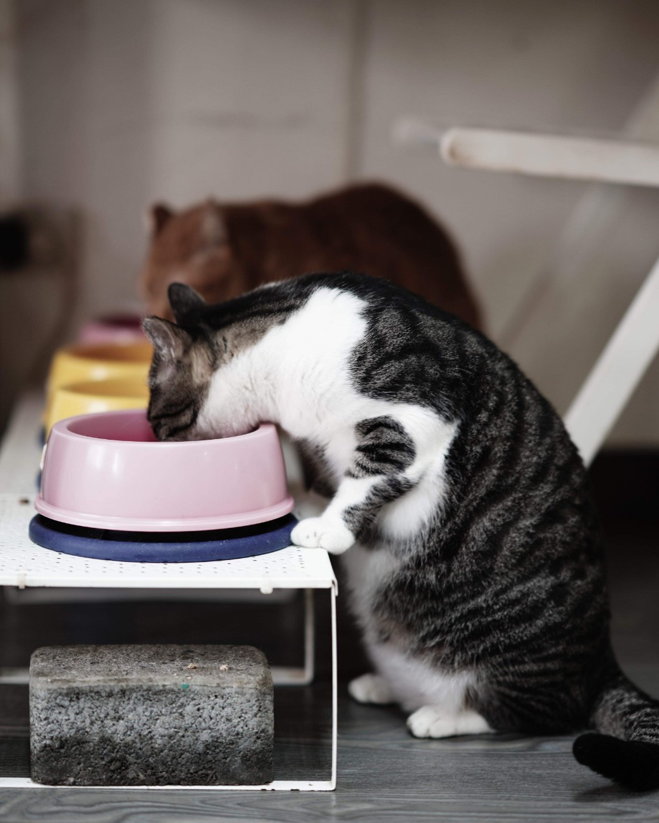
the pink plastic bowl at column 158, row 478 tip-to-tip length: 188 mm
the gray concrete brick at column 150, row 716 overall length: 184 mm
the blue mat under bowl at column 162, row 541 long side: 198 mm
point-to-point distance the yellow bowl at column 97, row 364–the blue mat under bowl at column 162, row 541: 387 mm
